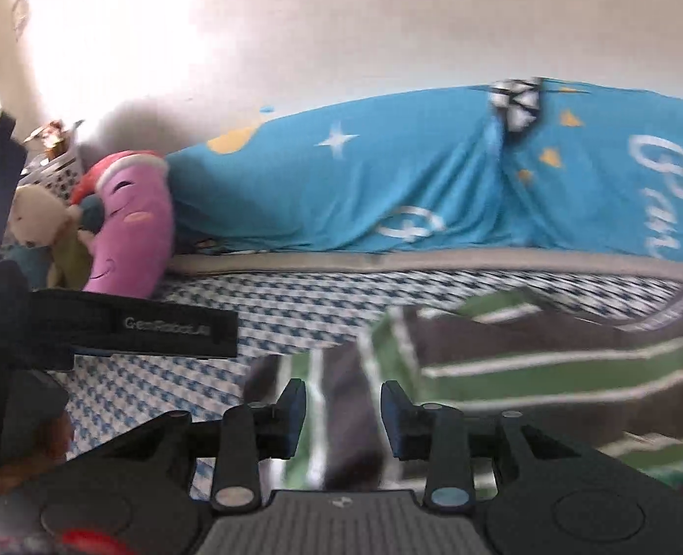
Find the distance between the spot at (219, 178) and the camera. Report lengths in cm.

Roughly 49.8cm.

What's the 3D distance the spot at (219, 178) to the spot at (610, 387), in cm?

Roughly 51.5cm.

Ranking the spot at (610, 387) and the spot at (153, 249) by distance from the camera, which comes out farther?

The spot at (153, 249), it's more distant.

For this photo, is the spot at (401, 236) or the spot at (205, 342) closer to the camera?

Looks like the spot at (205, 342).

